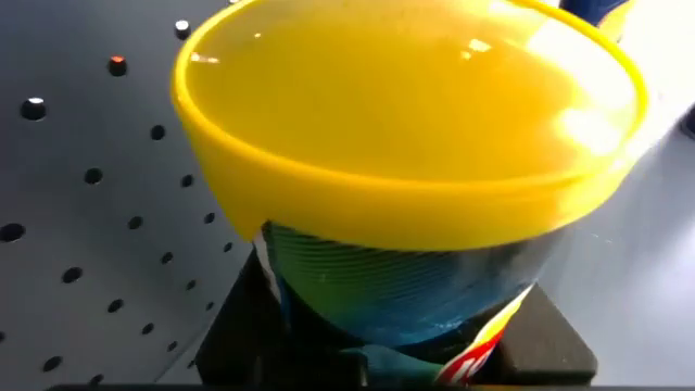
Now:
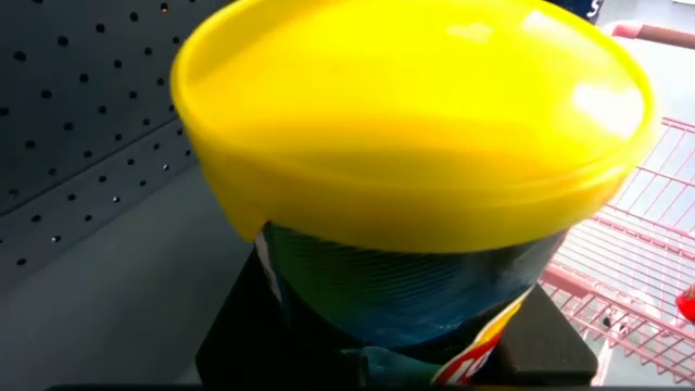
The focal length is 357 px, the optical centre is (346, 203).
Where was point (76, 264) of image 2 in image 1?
out of view
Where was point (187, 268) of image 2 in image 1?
out of view
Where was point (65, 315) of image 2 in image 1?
out of view
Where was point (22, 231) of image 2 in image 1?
out of view
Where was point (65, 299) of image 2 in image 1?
out of view
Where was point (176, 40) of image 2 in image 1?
hidden
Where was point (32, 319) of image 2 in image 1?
out of view
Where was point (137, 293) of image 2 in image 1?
out of view
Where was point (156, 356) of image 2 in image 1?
out of view
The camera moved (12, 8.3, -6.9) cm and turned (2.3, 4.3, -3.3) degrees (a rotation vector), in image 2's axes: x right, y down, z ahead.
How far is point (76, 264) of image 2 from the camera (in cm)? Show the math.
Match in image 1: out of view, so can't triangulate
Depth by eye ≈ 25.4 cm
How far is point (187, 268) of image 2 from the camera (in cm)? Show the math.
Match in image 1: out of view, so can't triangulate
Depth by eye ≈ 25.2 cm
